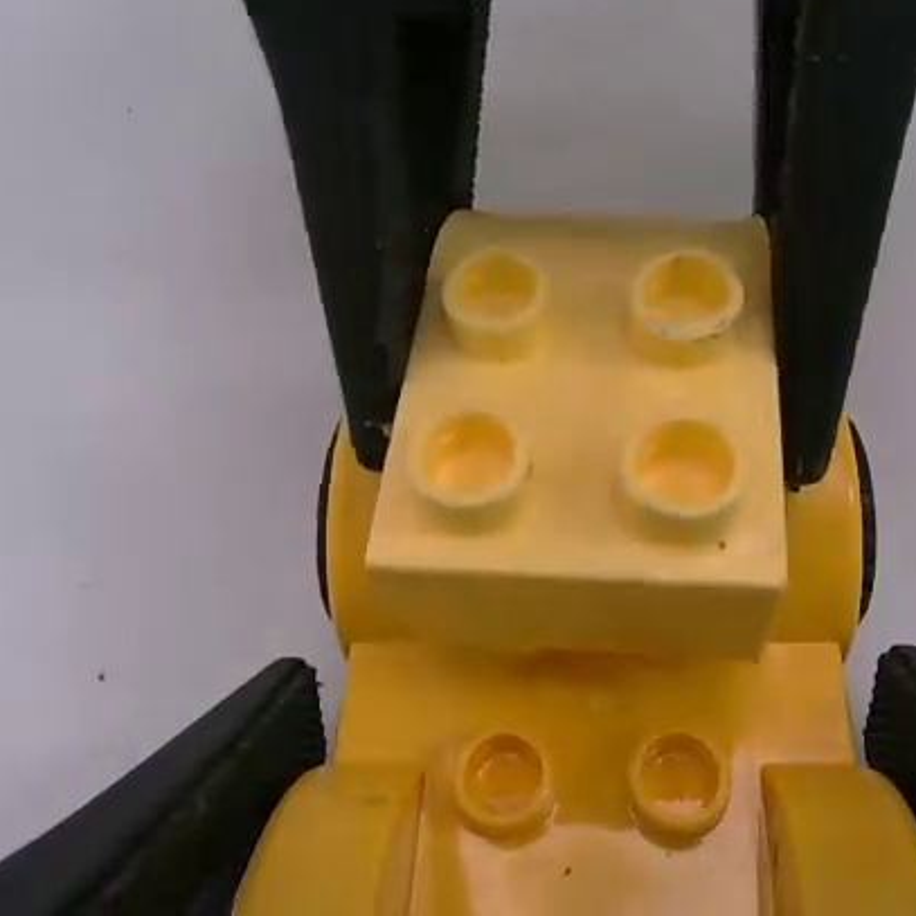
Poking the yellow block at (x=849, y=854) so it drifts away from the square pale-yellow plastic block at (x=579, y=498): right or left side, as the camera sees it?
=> left
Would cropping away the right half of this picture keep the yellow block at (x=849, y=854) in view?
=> no
